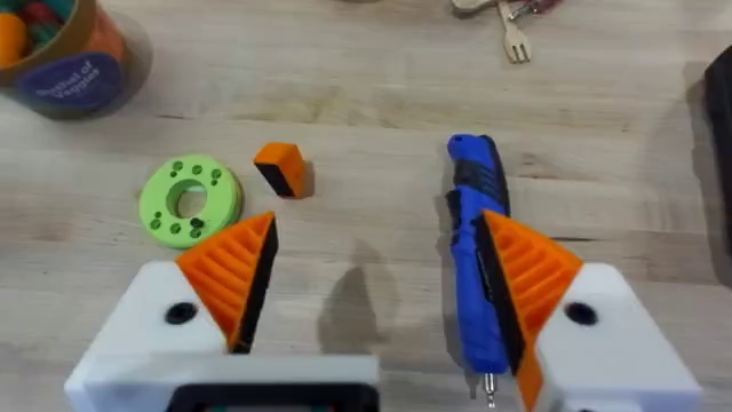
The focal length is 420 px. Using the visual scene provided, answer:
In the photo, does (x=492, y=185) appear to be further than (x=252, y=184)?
No

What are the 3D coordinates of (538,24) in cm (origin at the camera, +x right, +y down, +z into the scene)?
(18.2, -19.1, 45.6)

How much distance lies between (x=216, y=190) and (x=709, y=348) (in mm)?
446

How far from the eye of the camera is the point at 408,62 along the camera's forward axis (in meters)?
0.445

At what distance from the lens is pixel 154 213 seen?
1.239 feet

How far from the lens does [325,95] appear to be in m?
0.434

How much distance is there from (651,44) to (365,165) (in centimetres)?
33.3

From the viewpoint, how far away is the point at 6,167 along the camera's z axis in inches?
16.43

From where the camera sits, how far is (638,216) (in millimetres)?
387

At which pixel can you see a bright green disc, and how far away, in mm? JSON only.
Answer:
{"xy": [188, 200], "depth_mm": 400}

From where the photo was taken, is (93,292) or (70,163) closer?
(93,292)

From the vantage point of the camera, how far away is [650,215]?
15.21 inches

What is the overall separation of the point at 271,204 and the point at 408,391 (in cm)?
20.6

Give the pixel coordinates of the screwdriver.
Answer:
[475,258]

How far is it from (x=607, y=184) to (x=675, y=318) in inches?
5.03

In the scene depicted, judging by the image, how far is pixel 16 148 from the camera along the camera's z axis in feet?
1.390

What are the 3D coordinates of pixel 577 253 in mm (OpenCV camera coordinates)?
(186, 49, 378)

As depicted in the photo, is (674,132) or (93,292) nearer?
(93,292)

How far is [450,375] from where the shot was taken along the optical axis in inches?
13.71
